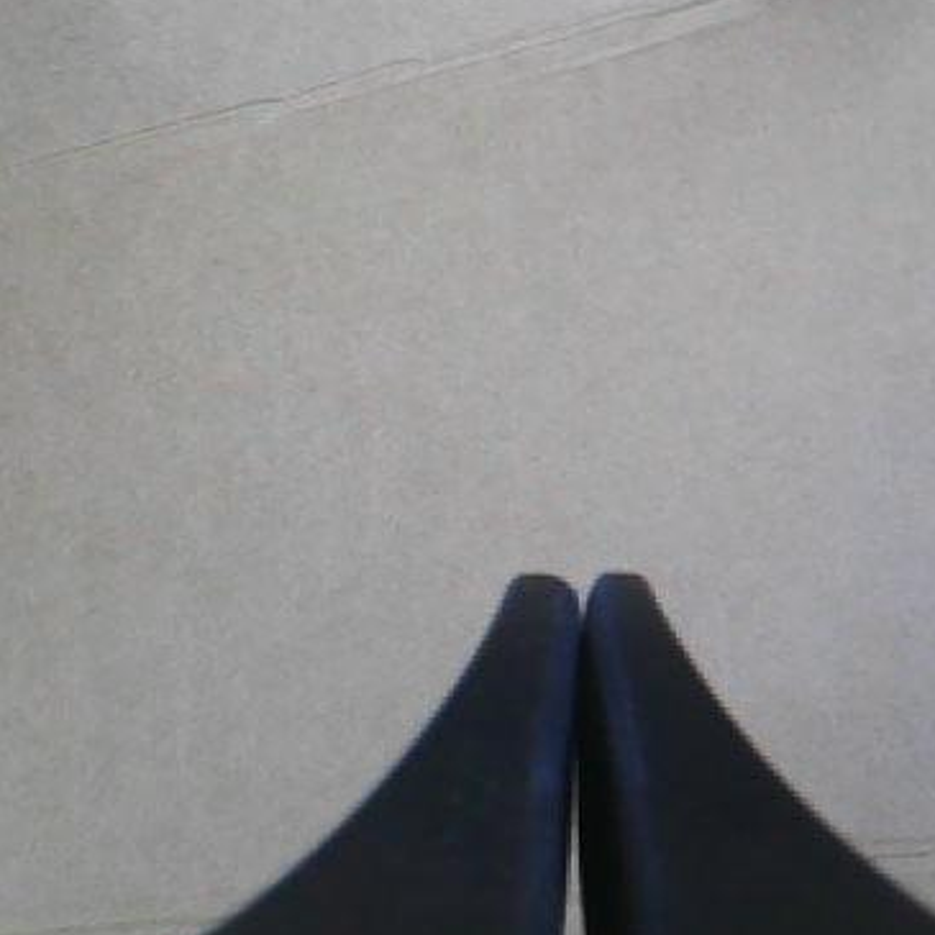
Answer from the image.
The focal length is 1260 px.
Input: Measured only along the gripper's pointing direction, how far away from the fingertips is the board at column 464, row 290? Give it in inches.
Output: About 6.4 in.
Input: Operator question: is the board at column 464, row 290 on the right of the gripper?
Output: no
